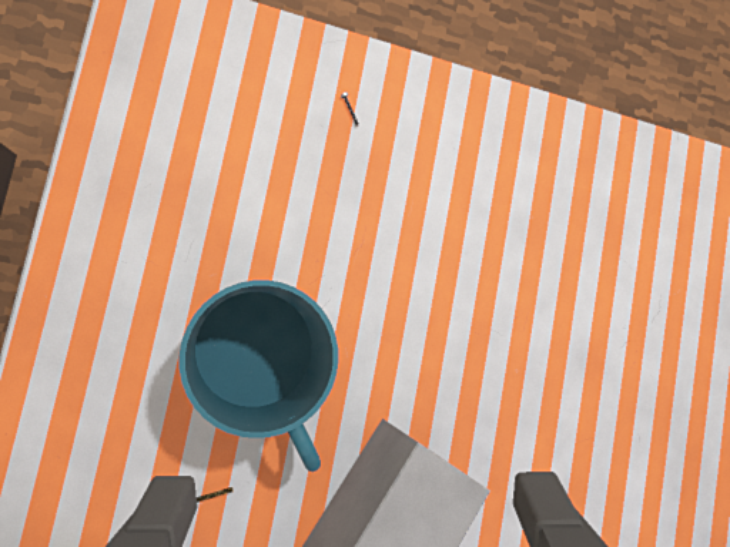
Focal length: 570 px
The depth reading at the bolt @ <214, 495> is 375 millimeters.
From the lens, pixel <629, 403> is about 457 millimeters away.
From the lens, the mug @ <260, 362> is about 389 millimeters away.
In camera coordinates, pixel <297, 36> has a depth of 416 millimeters.
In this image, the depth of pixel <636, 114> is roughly 1490 millimeters.
